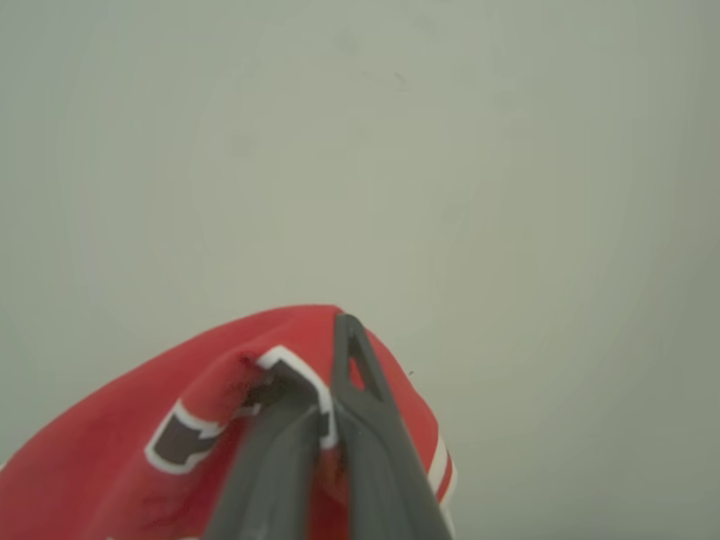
[request] Work out how far the spot at pixel (532, 343) is from the camera's viewpoint.
[reply] around 55.5 centimetres
[request] From where this photo was taken, how far away is the spot at pixel (332, 106)?
[reply] around 43.3 centimetres
[request] Give me the direct distance from the spot at pixel (209, 139) to the spot at pixel (686, 366).
[reply] around 65.1 centimetres
